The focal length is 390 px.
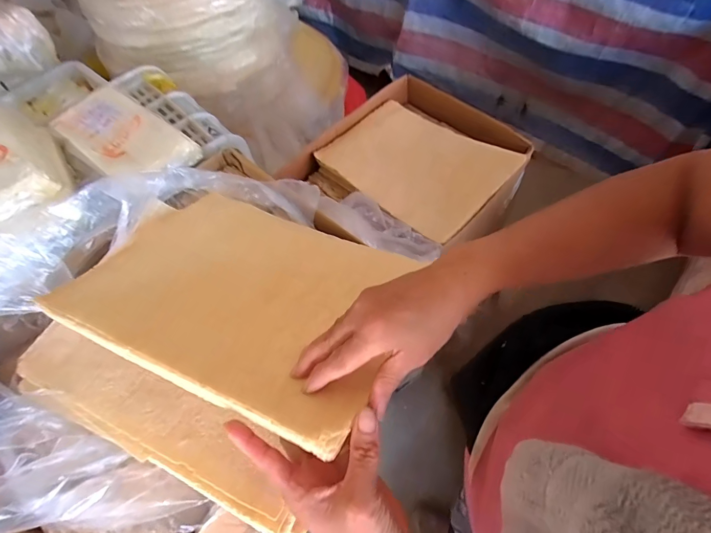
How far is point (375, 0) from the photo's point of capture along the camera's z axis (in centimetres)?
224.1

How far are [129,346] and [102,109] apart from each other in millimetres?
571

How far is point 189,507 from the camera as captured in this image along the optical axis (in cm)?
39.1

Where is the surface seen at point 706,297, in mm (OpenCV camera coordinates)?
(209, 18, 232)

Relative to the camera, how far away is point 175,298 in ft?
1.453

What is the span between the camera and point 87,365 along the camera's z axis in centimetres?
48.4

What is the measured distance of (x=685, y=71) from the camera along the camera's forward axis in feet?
5.108

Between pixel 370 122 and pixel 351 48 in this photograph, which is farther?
pixel 351 48

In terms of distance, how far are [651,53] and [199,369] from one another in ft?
6.957

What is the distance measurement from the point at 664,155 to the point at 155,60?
6.669ft

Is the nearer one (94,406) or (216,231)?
(94,406)

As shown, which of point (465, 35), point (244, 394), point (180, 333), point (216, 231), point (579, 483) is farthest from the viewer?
point (465, 35)

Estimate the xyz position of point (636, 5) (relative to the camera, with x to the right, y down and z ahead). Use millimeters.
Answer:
(1120, -1042, 1557)

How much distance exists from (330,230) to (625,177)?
0.365 metres

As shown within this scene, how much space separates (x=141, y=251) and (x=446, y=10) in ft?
6.991

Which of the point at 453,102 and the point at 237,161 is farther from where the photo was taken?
the point at 453,102

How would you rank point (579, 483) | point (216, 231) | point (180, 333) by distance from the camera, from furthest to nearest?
point (216, 231) → point (180, 333) → point (579, 483)

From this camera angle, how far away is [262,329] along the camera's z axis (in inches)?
15.67

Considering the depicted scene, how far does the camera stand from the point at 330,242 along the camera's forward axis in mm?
549

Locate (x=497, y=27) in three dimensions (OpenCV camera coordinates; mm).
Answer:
(700, -1177, 1924)

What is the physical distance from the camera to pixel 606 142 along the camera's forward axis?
6.172ft

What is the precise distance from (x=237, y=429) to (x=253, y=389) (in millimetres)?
32

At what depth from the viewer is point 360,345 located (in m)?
0.281
